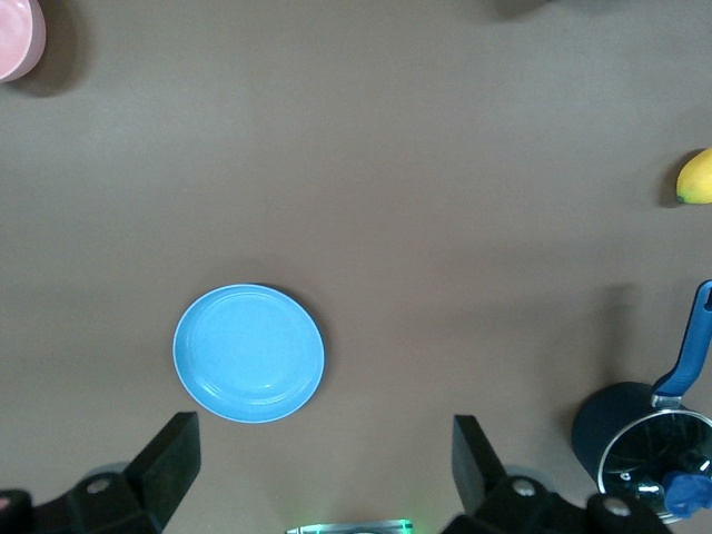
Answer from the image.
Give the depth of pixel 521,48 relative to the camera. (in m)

approx. 0.504 meters

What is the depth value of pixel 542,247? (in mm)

approx. 561 millimeters

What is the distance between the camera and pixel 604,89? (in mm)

approx. 516 millimeters

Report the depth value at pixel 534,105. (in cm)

approx. 51.9 centimeters

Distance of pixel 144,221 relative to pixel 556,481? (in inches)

approx. 27.4 inches

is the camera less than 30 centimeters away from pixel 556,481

no

